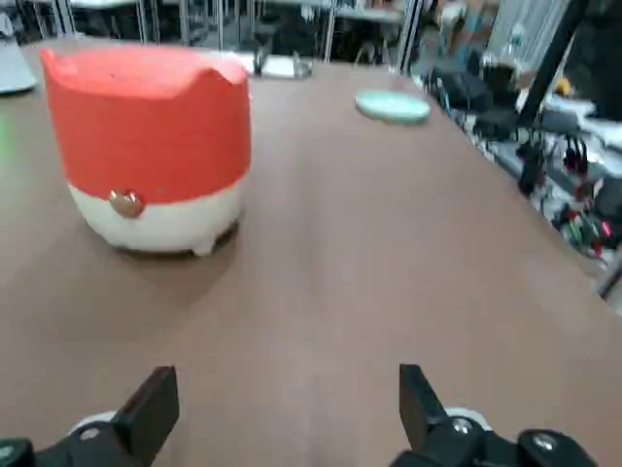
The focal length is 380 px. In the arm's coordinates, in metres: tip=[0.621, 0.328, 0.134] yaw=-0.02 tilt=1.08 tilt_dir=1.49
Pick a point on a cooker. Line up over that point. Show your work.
Cooker: pixel (147, 147)
Spot straight below the gripper: below the picture
Gap right in the picture ~ -0.126 m
Gap up in the picture ~ 0.192 m
Picture right, in the arm's axes = (cos(yaw), sin(yaw)) = (cos(-0.02), sin(-0.02)) = (1.000, -0.020)
Picture up, in the arm's axes = (-sin(yaw), cos(yaw)) = (0.020, 1.000)
Move = gap right * picture right + gap up * picture up = -0.126 * (1.000, -0.020) + 0.192 * (0.020, 1.000) = (-0.122, 0.195) m
Target = tip + move = (0.621, 0.328) + (-0.122, 0.195) = (0.499, 0.523) m
Length of the move = sqrt((-0.122)**2 + 0.195**2) = 0.230 m
Lined up before the move (within 0.02 m)? 0.230 >= 0.02, so no
